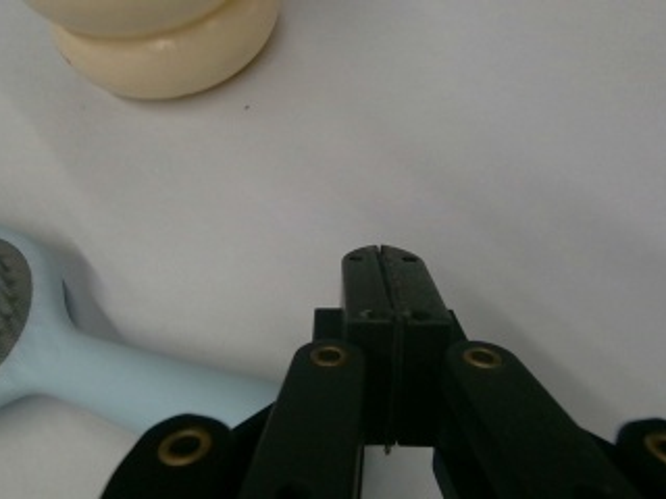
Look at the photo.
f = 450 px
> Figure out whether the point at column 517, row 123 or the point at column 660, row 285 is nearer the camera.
The point at column 660, row 285
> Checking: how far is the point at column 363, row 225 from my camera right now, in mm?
169 millimetres
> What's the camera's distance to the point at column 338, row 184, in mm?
178 millimetres
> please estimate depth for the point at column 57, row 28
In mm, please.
180 millimetres
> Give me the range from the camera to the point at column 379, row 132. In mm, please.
187 millimetres
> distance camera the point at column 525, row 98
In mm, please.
189 millimetres
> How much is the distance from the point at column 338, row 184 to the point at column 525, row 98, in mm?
88 millimetres
